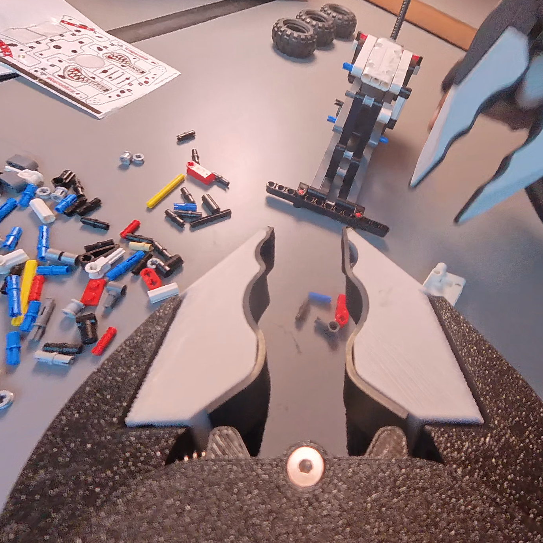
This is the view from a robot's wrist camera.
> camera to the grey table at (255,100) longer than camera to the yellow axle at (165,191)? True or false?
True
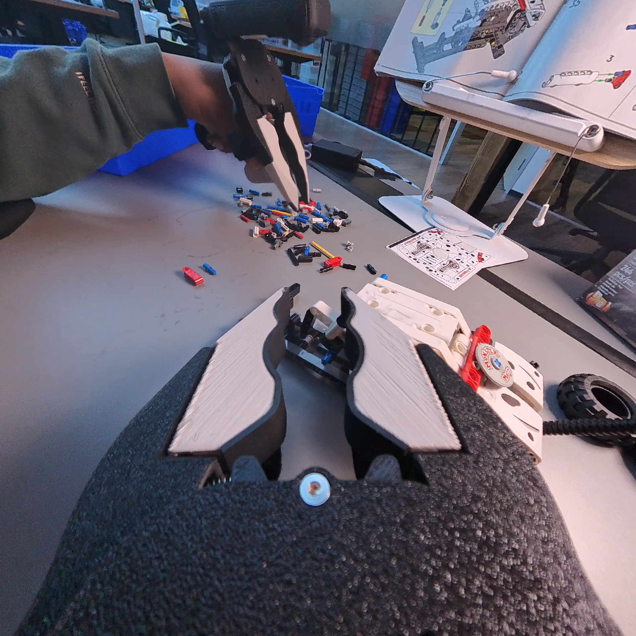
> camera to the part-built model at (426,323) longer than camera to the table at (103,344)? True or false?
False
